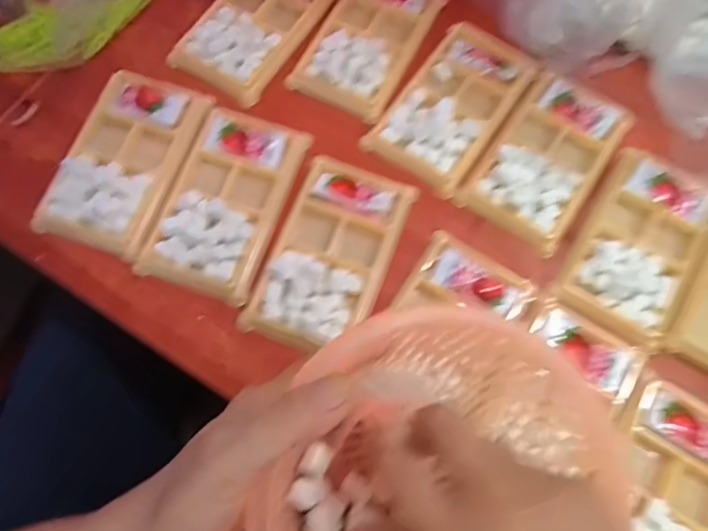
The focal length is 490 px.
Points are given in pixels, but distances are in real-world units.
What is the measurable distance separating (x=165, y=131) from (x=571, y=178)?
0.30m

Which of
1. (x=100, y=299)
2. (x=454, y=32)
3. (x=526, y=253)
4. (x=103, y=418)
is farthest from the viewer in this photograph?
(x=103, y=418)

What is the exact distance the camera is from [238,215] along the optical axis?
1.137 feet

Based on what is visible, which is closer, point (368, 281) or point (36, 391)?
point (368, 281)

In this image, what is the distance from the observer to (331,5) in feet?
1.33

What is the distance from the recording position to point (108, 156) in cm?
35.4

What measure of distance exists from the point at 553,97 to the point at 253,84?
0.757ft

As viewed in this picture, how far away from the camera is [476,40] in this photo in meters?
0.40

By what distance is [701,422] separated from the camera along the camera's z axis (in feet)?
1.02

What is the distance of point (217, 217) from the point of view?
34.4 cm

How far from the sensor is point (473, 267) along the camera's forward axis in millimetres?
338

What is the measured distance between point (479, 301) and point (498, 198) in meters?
0.08

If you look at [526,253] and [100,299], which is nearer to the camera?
[100,299]

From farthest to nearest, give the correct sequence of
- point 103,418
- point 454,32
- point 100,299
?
1. point 103,418
2. point 454,32
3. point 100,299

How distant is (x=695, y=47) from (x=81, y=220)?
0.48 meters

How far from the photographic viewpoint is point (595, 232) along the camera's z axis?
35.3 centimetres

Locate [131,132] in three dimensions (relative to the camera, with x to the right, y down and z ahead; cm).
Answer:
(-16.2, -9.7, 35.9)

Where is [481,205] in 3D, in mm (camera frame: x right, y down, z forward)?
(92, -43, 363)

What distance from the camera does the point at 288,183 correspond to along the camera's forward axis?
1.184ft

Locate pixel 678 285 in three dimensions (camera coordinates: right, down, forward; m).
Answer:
(0.225, 0.014, 0.347)

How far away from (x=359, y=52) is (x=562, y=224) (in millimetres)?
200

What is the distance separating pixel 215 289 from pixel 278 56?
192mm
